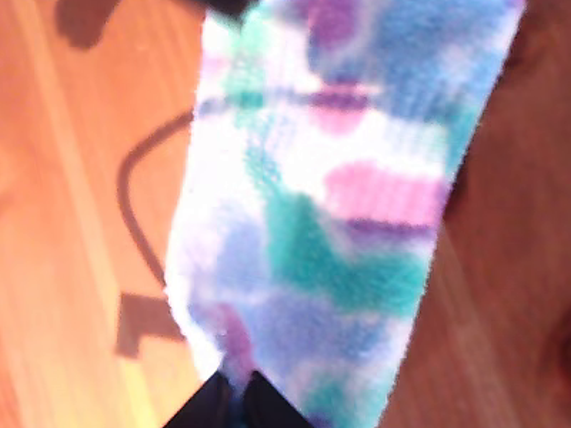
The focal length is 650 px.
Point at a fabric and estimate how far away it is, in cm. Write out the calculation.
Location: (341, 96)
Edges: (197, 96), (450, 183)
Size in the image = √((450 - 197)² + (183 - 96)²) = 268 px
Actual size ≈ 6.6 cm
Distance = focal length × actual size / size in the image = 650 × 6.6 / 268 = 16.0 cm
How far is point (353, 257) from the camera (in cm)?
15.7
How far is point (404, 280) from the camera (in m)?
0.15
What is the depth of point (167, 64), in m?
0.19
